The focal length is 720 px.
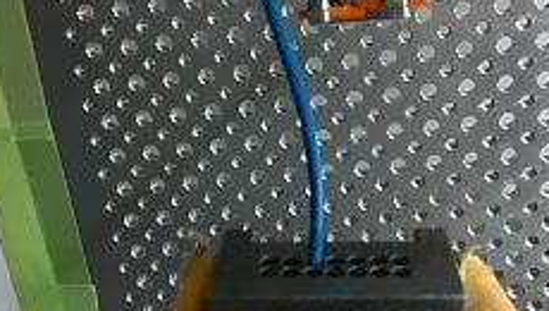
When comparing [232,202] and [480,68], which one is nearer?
[480,68]

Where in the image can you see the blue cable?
(292, 77)

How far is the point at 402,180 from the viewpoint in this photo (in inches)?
15.57

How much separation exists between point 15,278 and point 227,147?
16.3 cm

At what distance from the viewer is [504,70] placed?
1.213 feet

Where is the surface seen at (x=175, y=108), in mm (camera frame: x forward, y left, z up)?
(407, 55, 26)

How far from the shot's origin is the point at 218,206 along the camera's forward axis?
41.8 centimetres

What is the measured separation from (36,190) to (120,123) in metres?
0.069

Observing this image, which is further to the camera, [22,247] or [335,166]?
[22,247]

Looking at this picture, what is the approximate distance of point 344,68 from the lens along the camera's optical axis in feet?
1.259

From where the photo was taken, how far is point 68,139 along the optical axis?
1.385 feet

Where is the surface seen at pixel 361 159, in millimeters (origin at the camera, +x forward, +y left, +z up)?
(396, -48, -2)

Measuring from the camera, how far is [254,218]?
417mm

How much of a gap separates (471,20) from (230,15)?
0.126 m

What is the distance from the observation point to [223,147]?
1.348ft

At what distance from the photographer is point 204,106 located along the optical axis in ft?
1.320

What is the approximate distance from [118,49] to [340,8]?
8.26 inches
